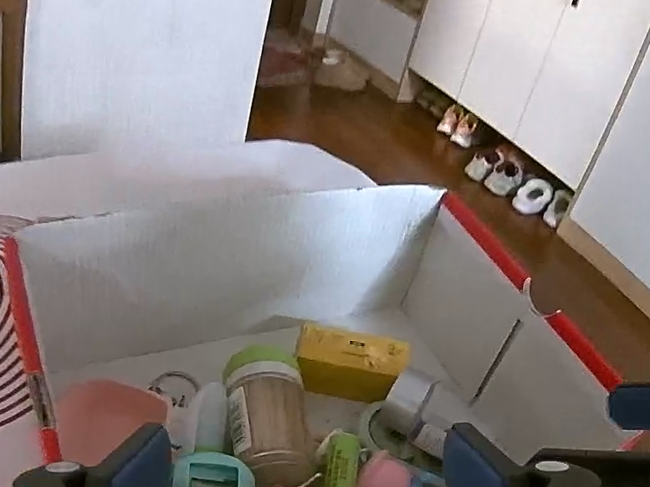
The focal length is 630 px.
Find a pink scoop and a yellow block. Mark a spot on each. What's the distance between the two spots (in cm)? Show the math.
Pink scoop: at (94, 413), depth ≈ 31.9 cm
Yellow block: at (345, 363), depth ≈ 38.2 cm
Difference in the image plane ≈ 13.9 cm
Depth difference = 38.2 − 31.9 = 6.3 cm
Distance = √(difference in the image plane² + depth difference²) = √(13.9² + 6.3²) = 15.3 cm
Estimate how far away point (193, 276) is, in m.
0.368
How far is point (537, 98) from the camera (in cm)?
210.8
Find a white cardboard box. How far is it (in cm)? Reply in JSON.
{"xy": [130, 296], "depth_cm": 35.5}
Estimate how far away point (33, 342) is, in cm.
25.0
